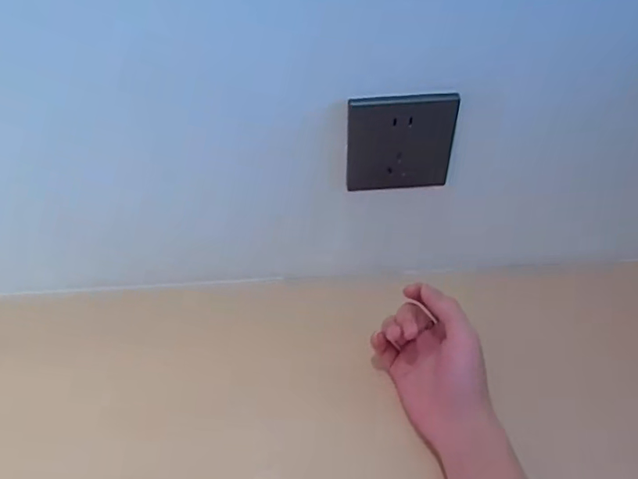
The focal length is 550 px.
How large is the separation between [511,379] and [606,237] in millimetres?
360

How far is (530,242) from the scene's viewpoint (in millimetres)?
839

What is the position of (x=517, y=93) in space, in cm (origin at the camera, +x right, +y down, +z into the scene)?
(29.9, -21.9, 82.5)

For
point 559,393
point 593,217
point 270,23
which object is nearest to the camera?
point 559,393

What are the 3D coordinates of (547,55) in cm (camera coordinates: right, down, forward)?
(33.8, -27.2, 81.2)

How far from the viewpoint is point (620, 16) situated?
77.9 centimetres

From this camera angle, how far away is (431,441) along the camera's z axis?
411 mm

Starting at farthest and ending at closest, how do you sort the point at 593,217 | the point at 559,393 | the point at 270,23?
the point at 593,217, the point at 270,23, the point at 559,393

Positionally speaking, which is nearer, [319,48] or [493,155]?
[319,48]

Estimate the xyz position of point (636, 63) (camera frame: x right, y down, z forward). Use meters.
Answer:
(0.441, -0.244, 0.768)

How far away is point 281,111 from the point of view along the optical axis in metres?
0.747

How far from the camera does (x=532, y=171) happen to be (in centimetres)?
84.7

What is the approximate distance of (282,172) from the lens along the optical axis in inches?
30.09

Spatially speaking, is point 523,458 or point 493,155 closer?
point 523,458

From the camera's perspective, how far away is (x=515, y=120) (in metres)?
0.832

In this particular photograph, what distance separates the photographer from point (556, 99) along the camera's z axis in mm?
808

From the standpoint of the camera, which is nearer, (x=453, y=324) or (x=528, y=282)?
(x=453, y=324)

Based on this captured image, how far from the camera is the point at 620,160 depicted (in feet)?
2.532

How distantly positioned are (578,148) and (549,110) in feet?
0.230

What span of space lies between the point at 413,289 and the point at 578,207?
49.0 centimetres

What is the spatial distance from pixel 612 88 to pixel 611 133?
6.3cm

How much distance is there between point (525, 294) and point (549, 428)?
12.4 cm

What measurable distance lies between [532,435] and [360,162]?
305 millimetres
